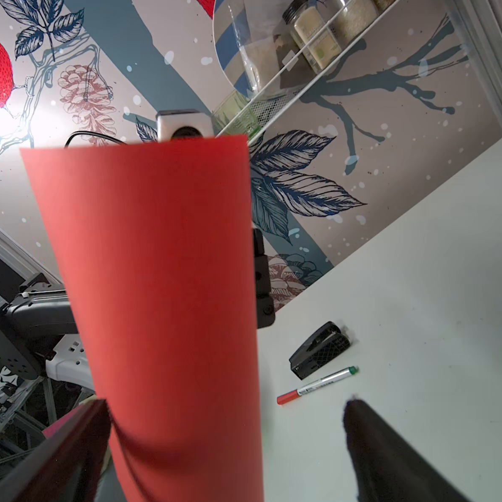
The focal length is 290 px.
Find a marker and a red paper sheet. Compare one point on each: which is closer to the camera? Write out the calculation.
Marker: at (344, 374), depth: about 43.4 cm
Red paper sheet: at (146, 208), depth: about 6.7 cm
Depths: 6.7 < 43.4
Closer to the camera: red paper sheet
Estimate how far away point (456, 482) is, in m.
0.275
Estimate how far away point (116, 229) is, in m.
0.069
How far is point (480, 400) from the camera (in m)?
0.305
